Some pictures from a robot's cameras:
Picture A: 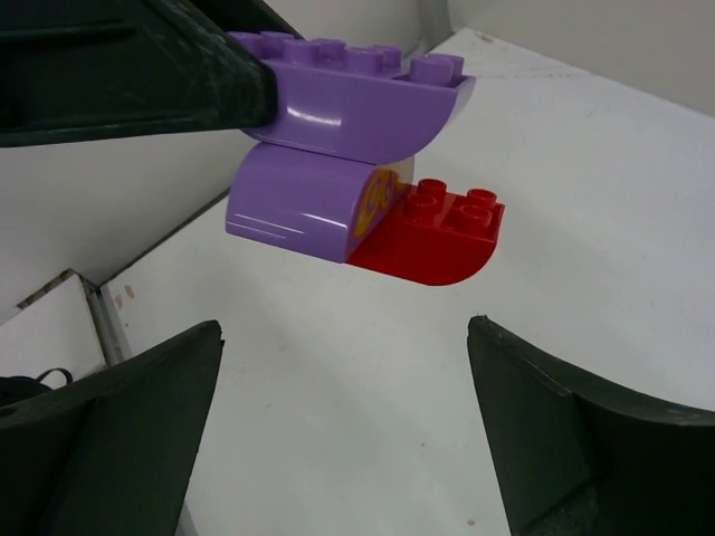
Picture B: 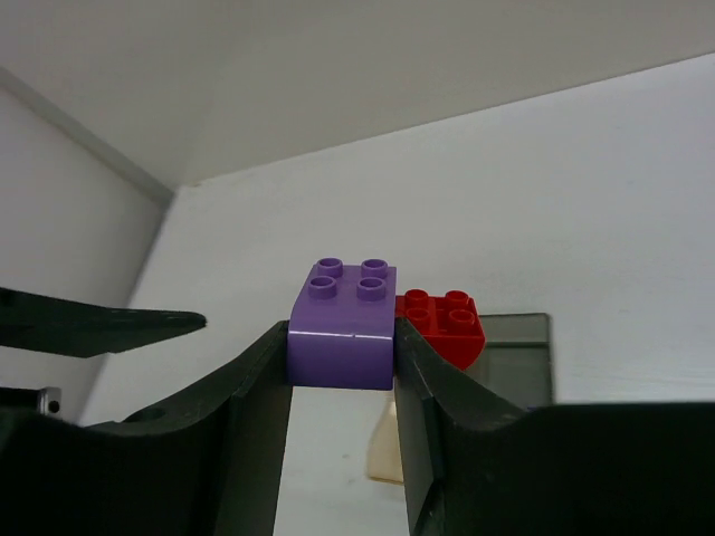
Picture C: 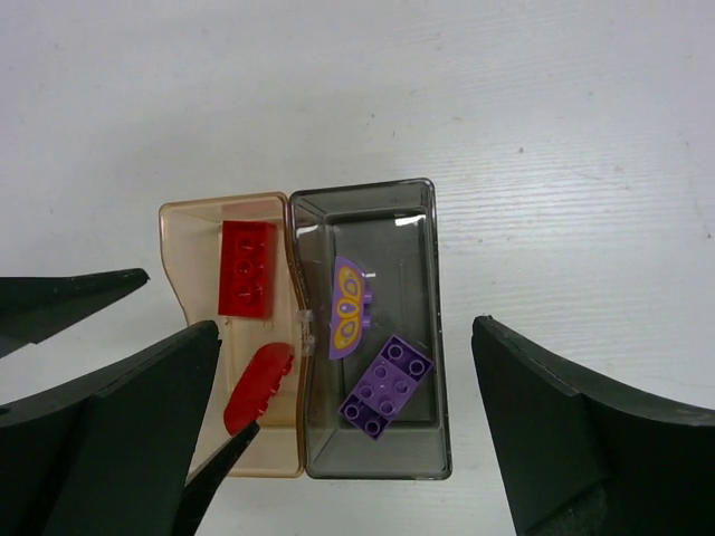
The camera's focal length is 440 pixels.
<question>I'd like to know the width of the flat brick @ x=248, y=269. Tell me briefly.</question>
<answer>Roughly 0.036 m.</answer>
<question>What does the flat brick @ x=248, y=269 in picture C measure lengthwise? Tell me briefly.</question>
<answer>Best guess, 0.064 m.</answer>
